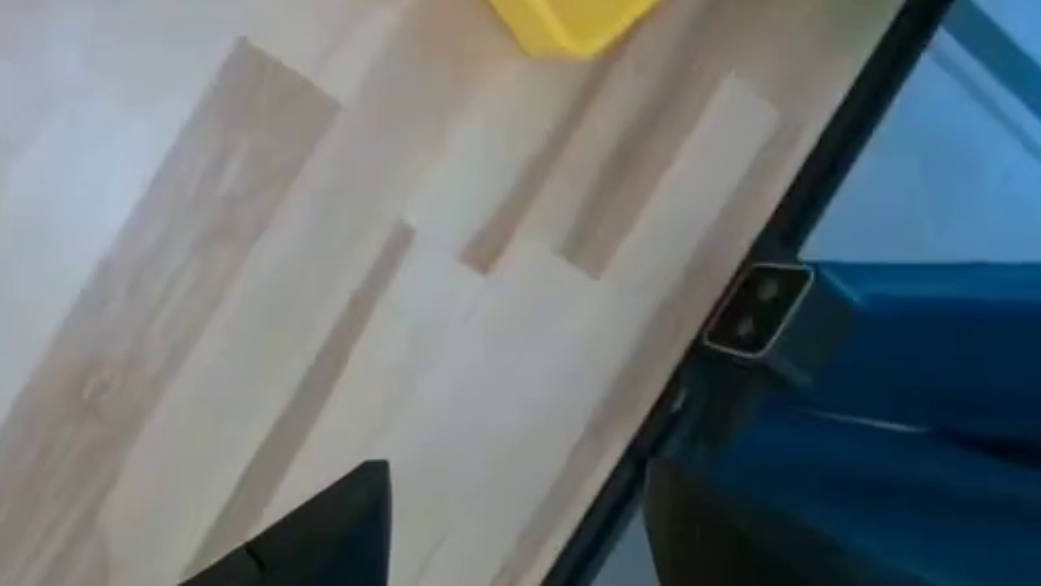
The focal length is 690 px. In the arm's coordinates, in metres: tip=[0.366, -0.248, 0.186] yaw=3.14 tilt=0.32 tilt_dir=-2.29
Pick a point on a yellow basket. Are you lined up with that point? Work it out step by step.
Yellow basket: at (563, 17)
Spot straight below the gripper: (386, 368)
Error right in the image ≈ 0.061 m
Error up in the image ≈ 0.131 m
Image right, in the arm's axes = (cos(yaw), sin(yaw)) = (cos(3.14), sin(3.14)) = (-1.000, 0.002)
Image up, in the arm's axes = (-sin(yaw), cos(yaw)) = (-0.002, -1.000)
Move = error right * image right + error up * image up = 0.061 * (-1.000, 0.002) + 0.131 * (-0.002, -1.000) = (-0.061, -0.131) m
New position = tip + move = (0.366, -0.248) + (-0.061, -0.131) = (0.305, -0.379) m
Distance to move = sqrt((-0.061)^2 + (-0.131)^2) = 0.145 m
Lined up (within 0.02 m)? 0.145 >= 0.02, so no
